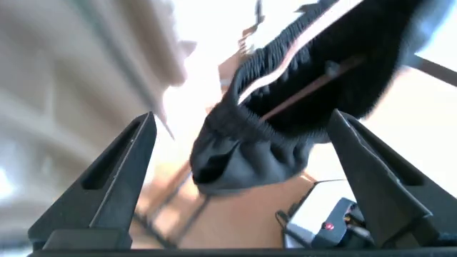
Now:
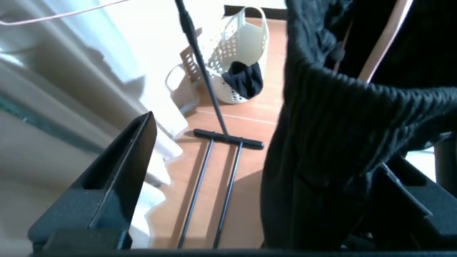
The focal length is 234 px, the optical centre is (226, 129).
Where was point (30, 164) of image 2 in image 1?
[80, 81]
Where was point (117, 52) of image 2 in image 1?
[180, 12]
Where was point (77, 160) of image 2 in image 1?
[115, 93]
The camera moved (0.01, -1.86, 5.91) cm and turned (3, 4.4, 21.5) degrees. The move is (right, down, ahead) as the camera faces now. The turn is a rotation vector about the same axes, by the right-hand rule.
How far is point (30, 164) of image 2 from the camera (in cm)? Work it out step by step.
In image 1: (80, 81)
Lens distortion: small
With the camera's turn undone = (80, 81) rotated by (-3, -4.4, -21.5) degrees = (49, 154)
Parallax in x = 49 - 30 = 19 px
Pixels from centre = 49 - 226 = -177 px
Depth = (focal length * move right - pixels from centre * move ahead) / parallax = (234 * 0.01 - (-177) * 5.91) / 19 = (2.34 - (-1046.07)) / 19 = 1048.41 / 19 = 55.2 cm
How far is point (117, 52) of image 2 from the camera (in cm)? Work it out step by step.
In image 1: (180, 12)
Lens distortion: small
With the camera's turn undone = (180, 12) rotated by (-3, -4.4, -21.5) degrees = (125, 52)
Parallax in x = 125 - 117 = 8 px, too small to triangulate
Depth by eye: about 74.5 cm
